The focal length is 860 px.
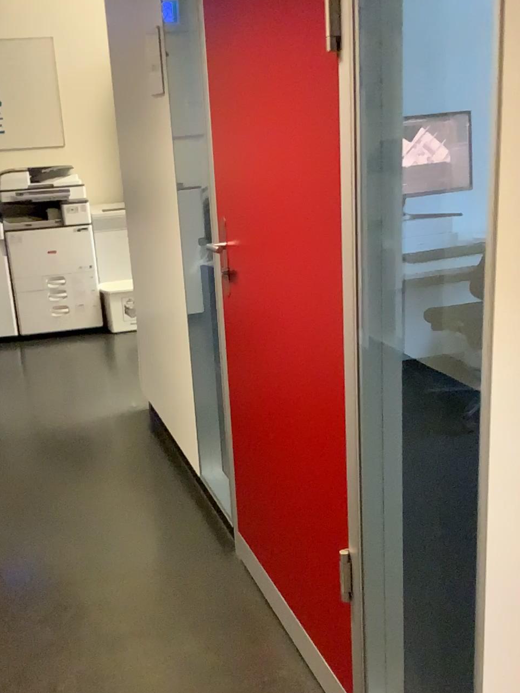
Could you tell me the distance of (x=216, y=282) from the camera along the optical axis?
270 centimetres

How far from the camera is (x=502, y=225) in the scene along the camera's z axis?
1.17m

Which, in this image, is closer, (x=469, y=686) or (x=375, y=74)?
(x=375, y=74)

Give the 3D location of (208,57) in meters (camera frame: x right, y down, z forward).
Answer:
(-0.14, -0.77, 2.35)

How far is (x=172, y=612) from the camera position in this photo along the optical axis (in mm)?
2543

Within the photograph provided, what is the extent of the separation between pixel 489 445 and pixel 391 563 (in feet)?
2.02

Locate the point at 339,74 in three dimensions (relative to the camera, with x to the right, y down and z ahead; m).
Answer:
(0.14, -0.50, 1.61)

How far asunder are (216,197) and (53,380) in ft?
8.84

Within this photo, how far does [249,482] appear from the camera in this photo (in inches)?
102

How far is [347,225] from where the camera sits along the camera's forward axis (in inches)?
64.8

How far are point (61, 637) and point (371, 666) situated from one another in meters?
1.00

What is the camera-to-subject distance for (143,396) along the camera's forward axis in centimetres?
442

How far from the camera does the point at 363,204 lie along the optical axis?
5.30ft

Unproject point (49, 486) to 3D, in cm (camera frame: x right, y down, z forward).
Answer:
(-86, 57, 347)

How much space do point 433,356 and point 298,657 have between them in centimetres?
102

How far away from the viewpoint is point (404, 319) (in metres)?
1.70

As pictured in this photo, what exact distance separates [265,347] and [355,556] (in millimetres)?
683

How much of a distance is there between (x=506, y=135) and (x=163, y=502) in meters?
2.41

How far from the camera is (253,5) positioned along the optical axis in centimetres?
203
